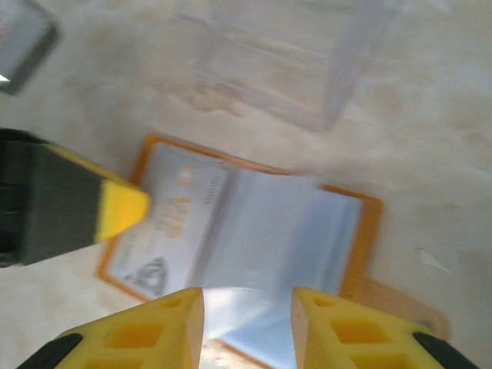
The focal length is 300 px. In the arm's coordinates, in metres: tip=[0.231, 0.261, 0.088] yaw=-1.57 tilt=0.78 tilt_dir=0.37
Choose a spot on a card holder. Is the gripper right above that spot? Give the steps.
Card holder: at (370, 231)
Going straight down, the gripper lands at: (295, 287)
Gap right in the image ~ 0.041 m
Gap up in the image ~ 0.028 m
Image right, in the arm's axes = (cos(yaw), sin(yaw)) = (cos(-1.57), sin(-1.57)) = (0.001, -1.000)
Image up, in the arm's axes = (-sin(yaw), cos(yaw)) = (1.000, 0.001)
Move = gap right * image right + gap up * image up = 0.041 * (0.001, -1.000) + 0.028 * (1.000, 0.001) = (0.028, -0.041) m
Goal = tip + move = (0.231, 0.261) + (0.028, -0.041) = (0.259, 0.220) m
Distance to move = sqrt(0.028**2 + (-0.041)**2) = 0.050 m
Lined up (within 0.02 m)? 0.050 >= 0.02, so no
